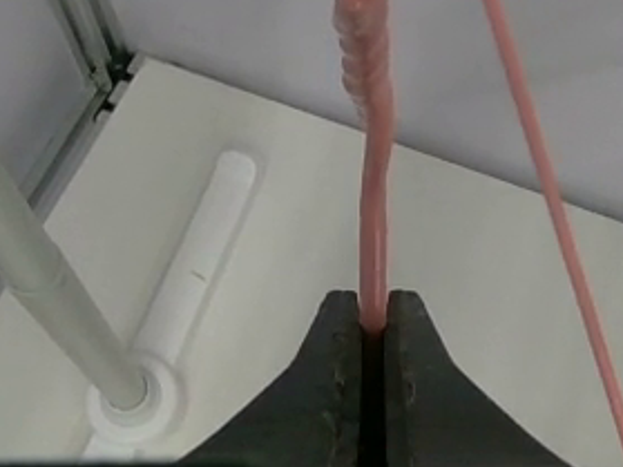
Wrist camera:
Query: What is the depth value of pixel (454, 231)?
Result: Around 61.4 centimeters
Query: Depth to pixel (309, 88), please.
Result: Around 63.9 centimeters
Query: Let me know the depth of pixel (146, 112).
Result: Around 66.7 centimeters
